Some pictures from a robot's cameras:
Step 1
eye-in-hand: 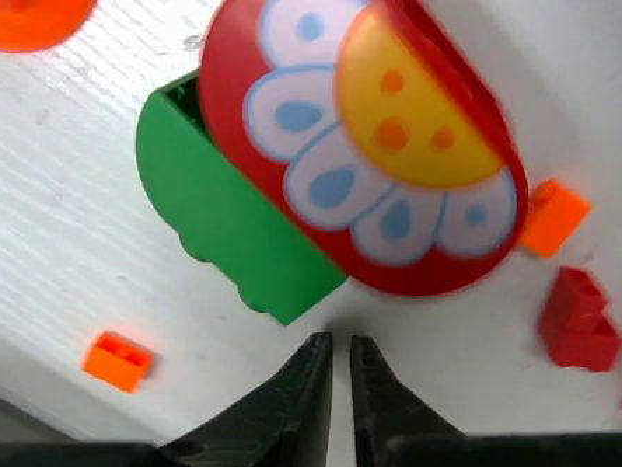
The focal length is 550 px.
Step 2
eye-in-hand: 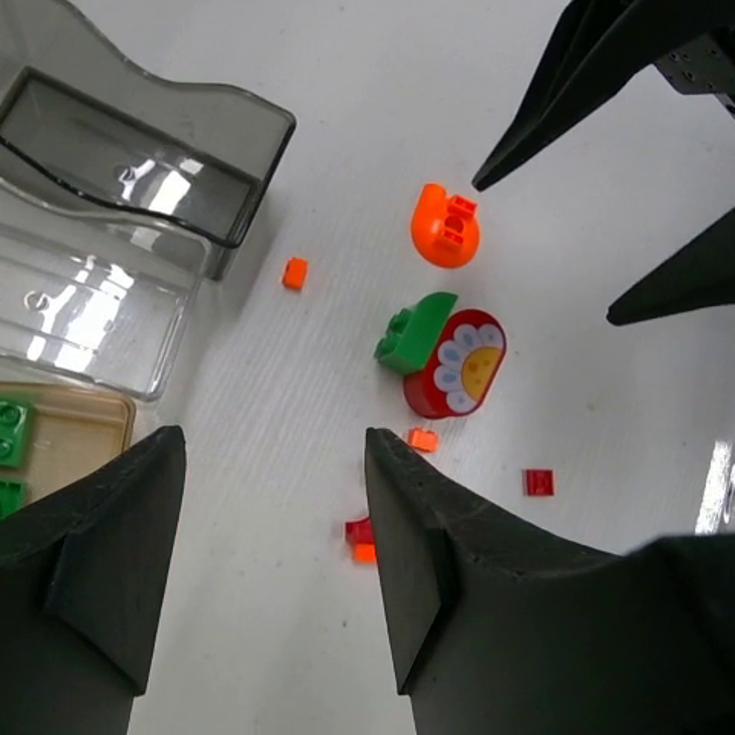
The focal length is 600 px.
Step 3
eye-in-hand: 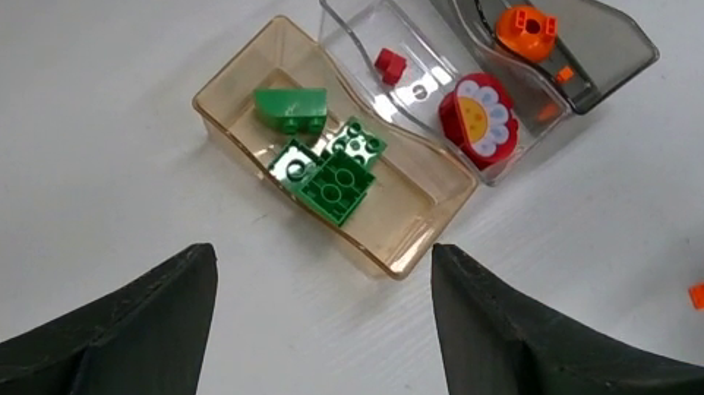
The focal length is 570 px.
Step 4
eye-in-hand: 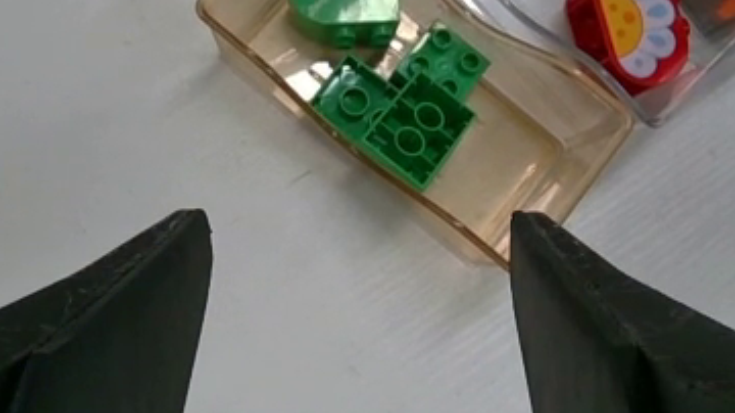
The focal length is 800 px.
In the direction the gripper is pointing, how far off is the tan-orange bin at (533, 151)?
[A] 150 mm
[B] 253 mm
[A]
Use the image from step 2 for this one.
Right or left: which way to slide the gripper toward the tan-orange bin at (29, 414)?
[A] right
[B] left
[B]
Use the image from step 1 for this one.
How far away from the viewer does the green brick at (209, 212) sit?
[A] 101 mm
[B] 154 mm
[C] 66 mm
[A]
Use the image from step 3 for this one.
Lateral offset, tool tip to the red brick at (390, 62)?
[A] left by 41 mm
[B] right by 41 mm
[B]
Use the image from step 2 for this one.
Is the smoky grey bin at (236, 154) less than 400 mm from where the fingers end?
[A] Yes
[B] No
[A]
